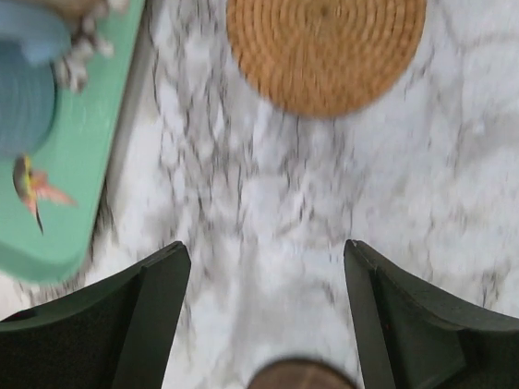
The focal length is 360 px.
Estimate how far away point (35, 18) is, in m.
0.178
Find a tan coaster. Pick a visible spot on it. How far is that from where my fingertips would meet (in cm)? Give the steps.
Where the fingertips would meet: pixel (265, 248), depth ≈ 14.9 cm
Tan coaster: pixel (321, 45), depth ≈ 19.9 cm
Ahead = object depth − fingertip depth = 19.9 − 14.9 = 5.0 cm
Right of the fingertips ≈ 2.8 cm
Down from the fingertips ≈ -10.5 cm
Distance = √(ahead² + right² + down²) = √(5.0² + 2.8² + (-10.5)²) = 12.0 cm
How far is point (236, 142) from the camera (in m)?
0.225
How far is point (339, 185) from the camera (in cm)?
22.0
